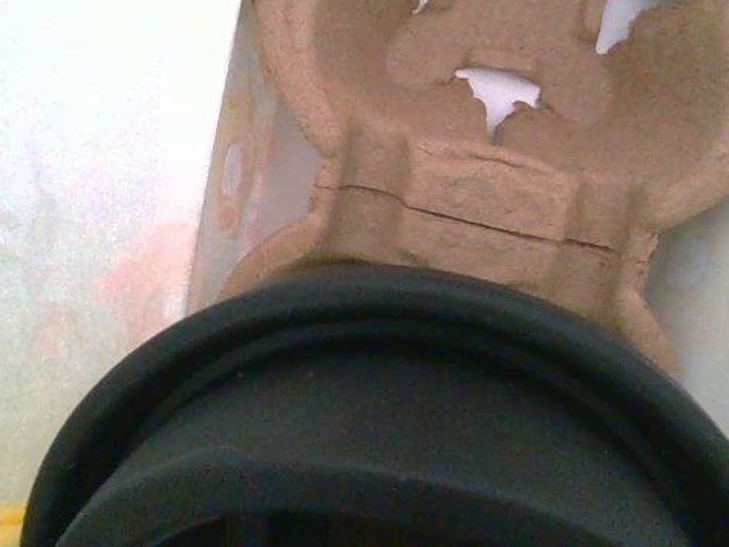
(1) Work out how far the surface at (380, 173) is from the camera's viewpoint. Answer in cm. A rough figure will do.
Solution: It's 13 cm away.
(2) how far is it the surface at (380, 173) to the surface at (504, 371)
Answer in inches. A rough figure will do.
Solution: Approximately 3 in.
